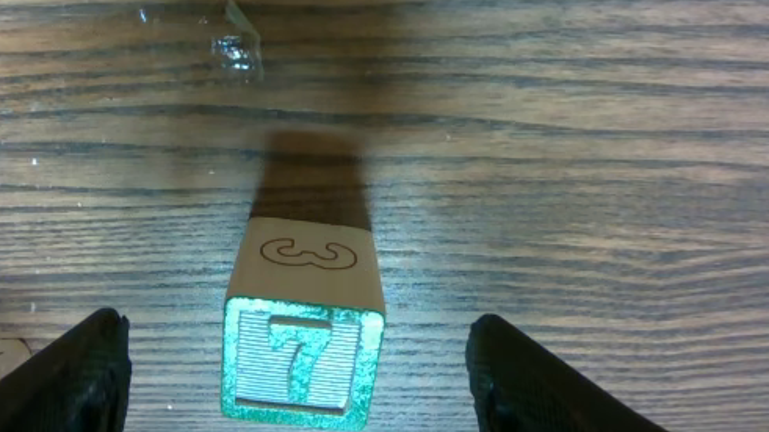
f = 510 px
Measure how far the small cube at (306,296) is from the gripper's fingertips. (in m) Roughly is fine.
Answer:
about 0.01m
